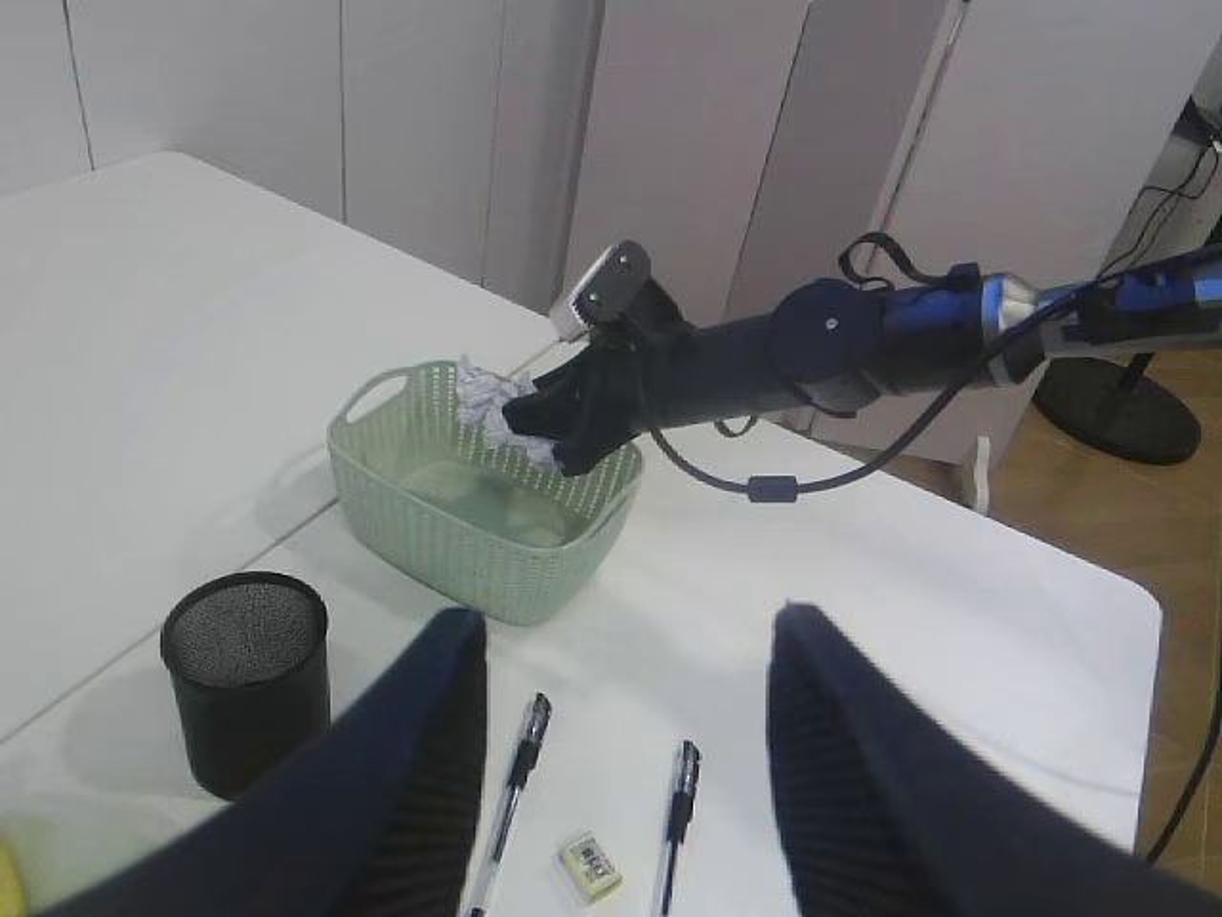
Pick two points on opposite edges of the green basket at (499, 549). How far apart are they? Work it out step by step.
Real size ≈ 21.4 cm
Edges: (331, 426), (606, 551)
Size in pixels = √((606 − 331)² + (551 − 426)²) = 302 px
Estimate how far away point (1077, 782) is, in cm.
63.2
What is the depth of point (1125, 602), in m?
0.78
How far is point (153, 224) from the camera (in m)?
1.02
